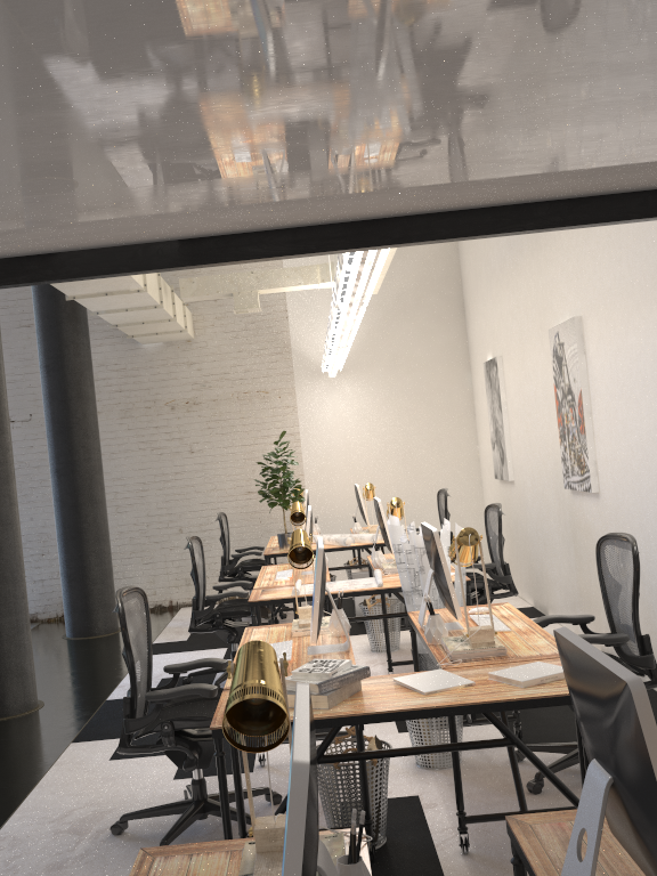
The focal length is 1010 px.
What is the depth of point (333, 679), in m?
3.58
